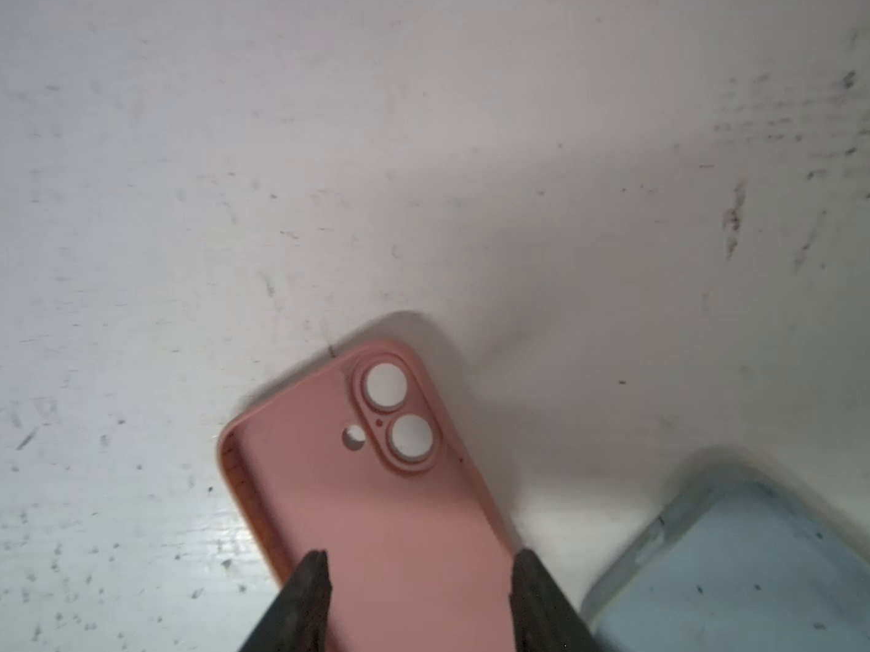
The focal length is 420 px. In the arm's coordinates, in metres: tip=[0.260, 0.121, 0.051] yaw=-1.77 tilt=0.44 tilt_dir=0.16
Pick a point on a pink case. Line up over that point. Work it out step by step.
Pink case: at (394, 527)
Spot straight below the gripper: (437, 493)
Gap right in the image ≈ -0.015 m
Gap up in the image ≈ -0.013 m
Image right, in the arm's axes = (cos(yaw), sin(yaw)) = (cos(-1.77), sin(-1.77)) = (-0.198, -0.980)
Image up, in the arm's axes = (-sin(yaw), cos(yaw)) = (0.980, -0.198)
Move = gap right × image right + gap up × image up = -0.015 × (-0.198, -0.980) + (-0.013) × (0.980, -0.198) = (-0.010, 0.017) m
New position = tip + move = (0.260, 0.121) + (-0.010, 0.017) = (0.250, 0.138) m
Length of the move = √((-0.010)² + 0.017²) = 0.01972 m
Lined up already (within 0.02 m)? 0.01972 < 0.02, so yes
